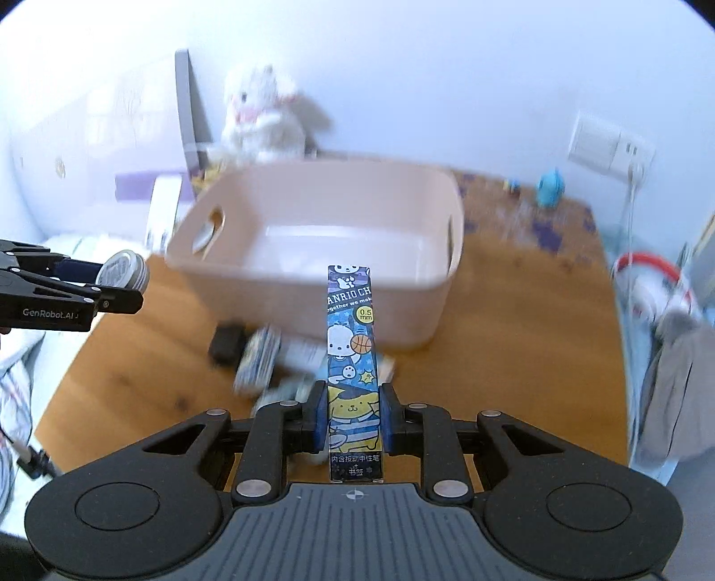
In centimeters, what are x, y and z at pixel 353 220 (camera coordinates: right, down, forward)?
(-0.1, -11.1, 39.7)

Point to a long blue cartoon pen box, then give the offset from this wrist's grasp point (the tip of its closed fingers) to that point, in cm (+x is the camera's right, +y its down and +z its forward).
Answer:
[351, 356], offset (-0.2, -0.9, -0.5)

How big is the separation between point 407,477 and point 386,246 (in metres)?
0.295

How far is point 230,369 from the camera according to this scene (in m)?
0.284

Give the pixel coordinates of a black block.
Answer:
[228, 343]

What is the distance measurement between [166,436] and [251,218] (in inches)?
14.83

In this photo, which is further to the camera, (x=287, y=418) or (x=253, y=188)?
(x=253, y=188)

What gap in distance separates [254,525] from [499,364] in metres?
0.274

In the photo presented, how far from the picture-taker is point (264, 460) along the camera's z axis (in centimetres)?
6.1

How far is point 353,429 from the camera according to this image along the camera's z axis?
4.17 inches

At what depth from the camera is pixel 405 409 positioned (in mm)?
93

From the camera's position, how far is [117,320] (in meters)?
0.326

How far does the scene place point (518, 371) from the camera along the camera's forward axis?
0.789 feet

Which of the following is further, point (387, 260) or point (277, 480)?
point (387, 260)

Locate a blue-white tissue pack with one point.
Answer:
[258,356]

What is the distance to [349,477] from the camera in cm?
9.7

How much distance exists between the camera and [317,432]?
85mm

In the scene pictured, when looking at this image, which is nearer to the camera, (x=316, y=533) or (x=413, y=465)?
(x=316, y=533)

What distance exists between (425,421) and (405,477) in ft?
0.557

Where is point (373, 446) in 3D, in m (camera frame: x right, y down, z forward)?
(0.008, 0.062, 0.103)
